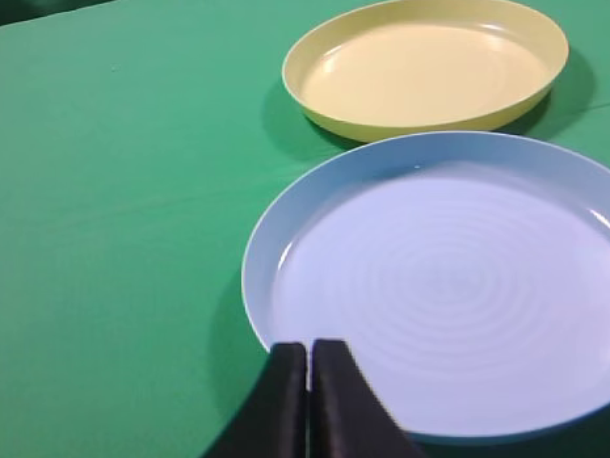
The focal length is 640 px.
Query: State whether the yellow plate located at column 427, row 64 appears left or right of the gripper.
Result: My answer: right.
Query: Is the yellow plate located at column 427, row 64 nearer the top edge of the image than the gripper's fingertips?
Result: Yes.
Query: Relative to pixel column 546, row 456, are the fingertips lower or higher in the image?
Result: In the image, the fingertips appear higher than pixel column 546, row 456.
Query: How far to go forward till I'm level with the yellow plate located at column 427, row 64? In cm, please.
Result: Around 39.7 centimeters to go.
